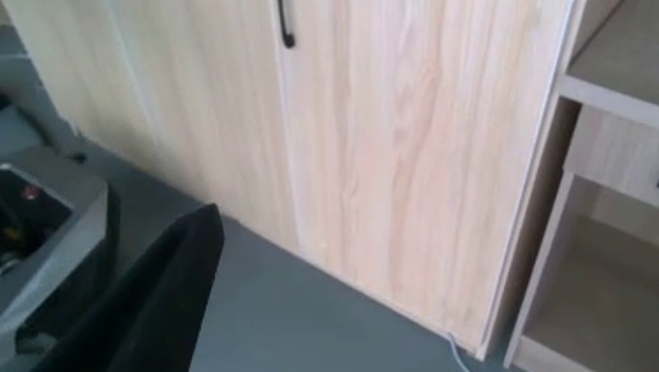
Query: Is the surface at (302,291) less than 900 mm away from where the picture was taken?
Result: no
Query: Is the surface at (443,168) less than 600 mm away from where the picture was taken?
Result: no
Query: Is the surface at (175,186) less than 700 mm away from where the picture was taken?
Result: no
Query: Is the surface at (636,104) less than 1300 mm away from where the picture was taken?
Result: yes
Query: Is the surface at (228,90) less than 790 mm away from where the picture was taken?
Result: no
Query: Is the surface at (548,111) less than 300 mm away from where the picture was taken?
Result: no
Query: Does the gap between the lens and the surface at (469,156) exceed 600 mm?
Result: yes
